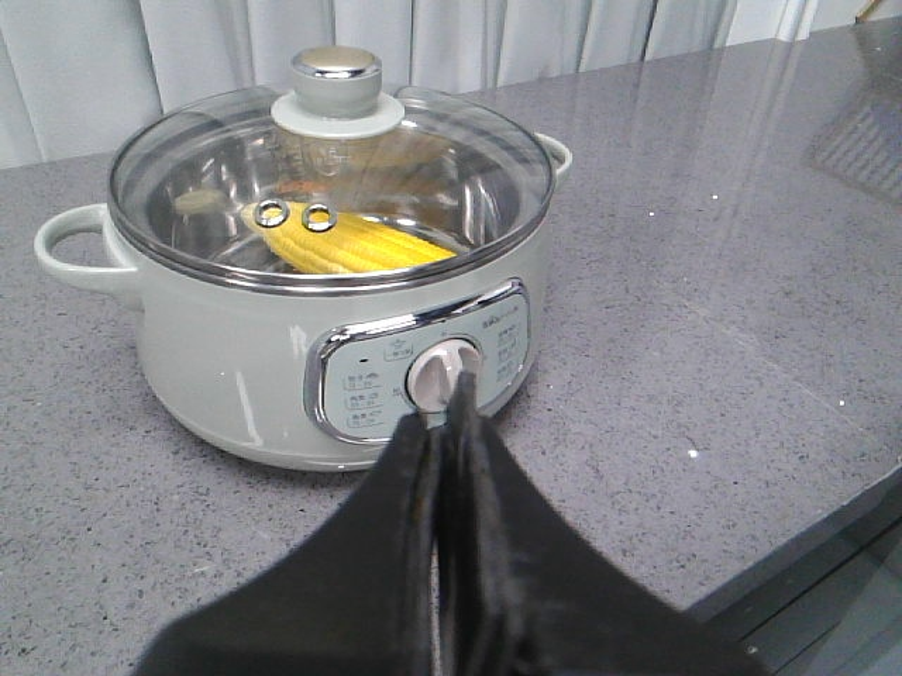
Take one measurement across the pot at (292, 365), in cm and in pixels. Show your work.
Real size ~ 26.0 cm
Opposite edges: (165, 404), (496, 114)
Size in pixels = sqrt((496 - 165)**2 + (404 - 114)**2) = 440 px
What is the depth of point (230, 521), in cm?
35.7
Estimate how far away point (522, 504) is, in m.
0.088
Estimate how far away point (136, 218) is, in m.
0.340
